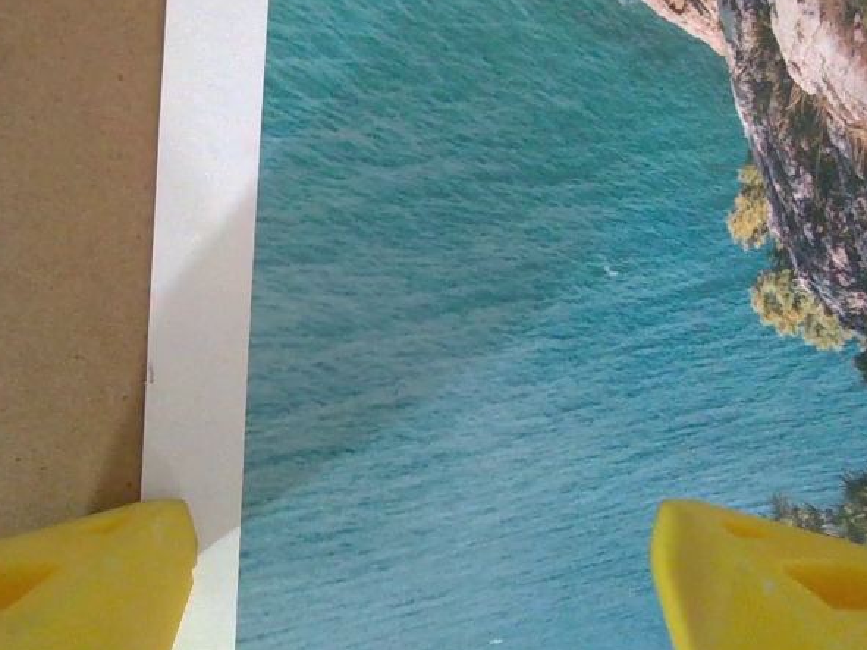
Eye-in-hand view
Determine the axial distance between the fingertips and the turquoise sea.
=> 4 centimetres.
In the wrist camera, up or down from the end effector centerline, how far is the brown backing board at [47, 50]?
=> 7 centimetres up.
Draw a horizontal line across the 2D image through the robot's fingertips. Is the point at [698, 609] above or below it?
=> Below.
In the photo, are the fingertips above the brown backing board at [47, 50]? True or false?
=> False.
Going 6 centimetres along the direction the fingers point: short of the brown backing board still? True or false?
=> False.
